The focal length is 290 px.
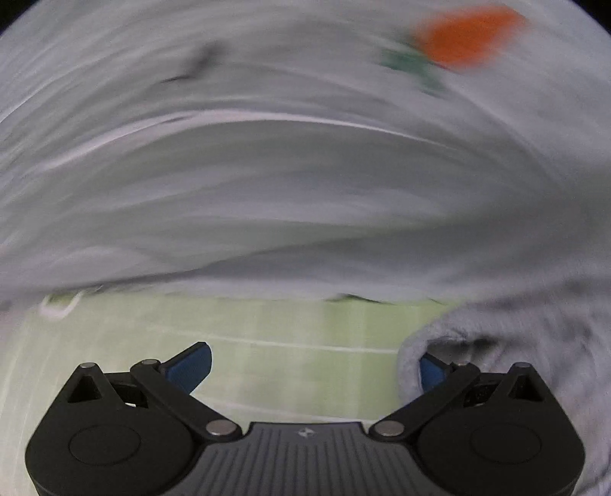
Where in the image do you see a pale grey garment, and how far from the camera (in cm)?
[267,171], 13.0 cm

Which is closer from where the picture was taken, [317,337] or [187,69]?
[187,69]

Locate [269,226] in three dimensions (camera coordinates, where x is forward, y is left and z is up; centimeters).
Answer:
(15.5, 1.9, 2.6)

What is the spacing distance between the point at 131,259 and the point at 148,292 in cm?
3.7

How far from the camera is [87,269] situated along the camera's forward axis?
0.694 ft

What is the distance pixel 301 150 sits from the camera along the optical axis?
118mm

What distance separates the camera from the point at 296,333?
0.182 metres

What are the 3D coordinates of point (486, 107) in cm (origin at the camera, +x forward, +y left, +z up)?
(8.2, -7.2, 6.6)

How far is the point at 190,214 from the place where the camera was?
0.157 meters

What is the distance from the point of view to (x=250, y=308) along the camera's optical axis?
0.199 m

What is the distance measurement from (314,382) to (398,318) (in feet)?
0.220

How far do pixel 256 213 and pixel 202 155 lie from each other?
43 mm

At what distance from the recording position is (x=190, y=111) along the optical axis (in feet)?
0.363

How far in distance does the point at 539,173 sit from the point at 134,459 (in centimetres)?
17.4

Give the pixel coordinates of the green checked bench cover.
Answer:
[290,336]

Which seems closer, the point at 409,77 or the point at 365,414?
the point at 409,77

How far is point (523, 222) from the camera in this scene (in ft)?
0.380

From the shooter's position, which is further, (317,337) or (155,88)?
(317,337)

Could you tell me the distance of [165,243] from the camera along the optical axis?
0.179 metres
